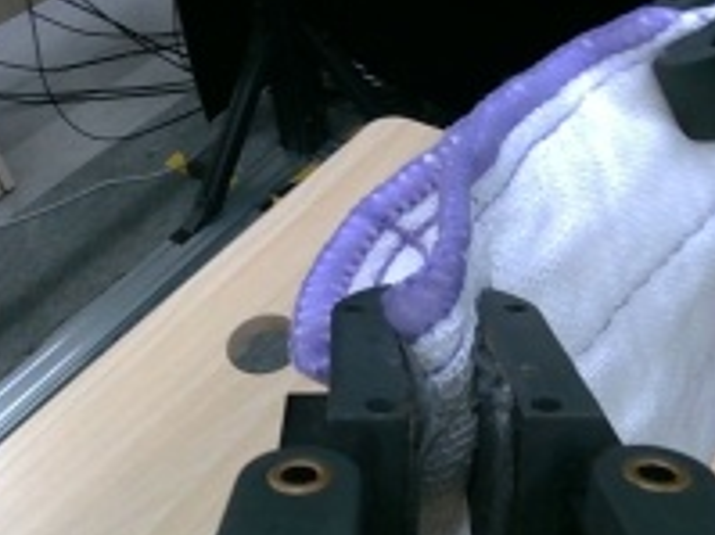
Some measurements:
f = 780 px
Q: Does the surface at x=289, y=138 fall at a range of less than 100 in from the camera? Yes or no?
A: Yes
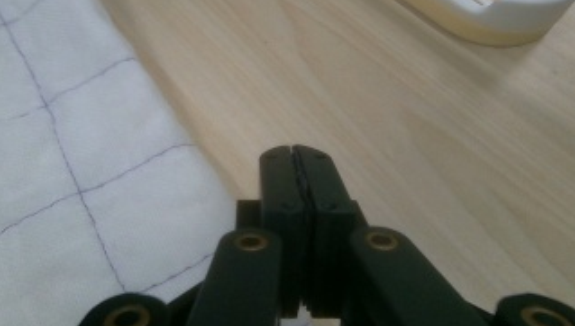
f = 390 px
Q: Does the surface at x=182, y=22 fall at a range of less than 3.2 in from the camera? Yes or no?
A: No
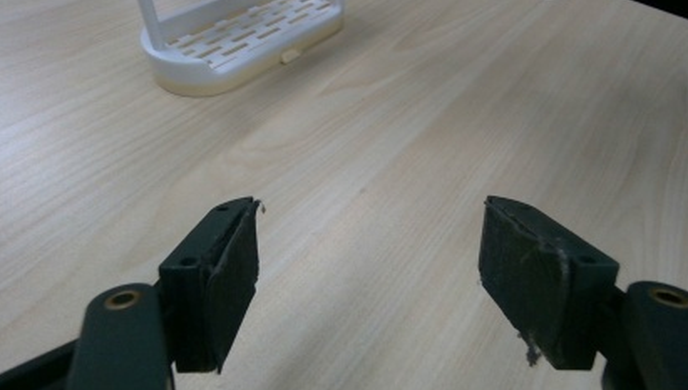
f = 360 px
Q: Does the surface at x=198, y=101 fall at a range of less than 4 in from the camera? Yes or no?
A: No
